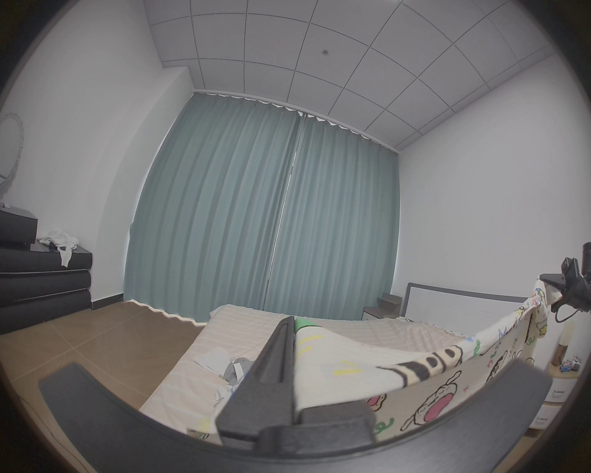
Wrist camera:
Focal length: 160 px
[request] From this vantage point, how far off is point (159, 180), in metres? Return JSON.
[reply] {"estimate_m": 1.436}
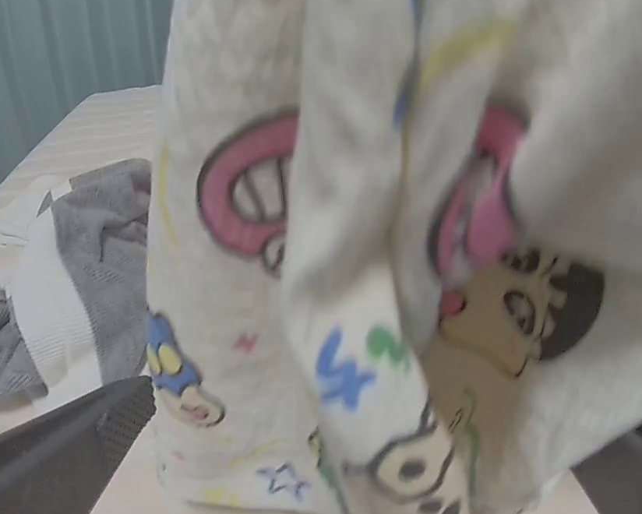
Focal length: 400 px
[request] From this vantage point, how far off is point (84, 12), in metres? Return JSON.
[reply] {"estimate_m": 1.131}
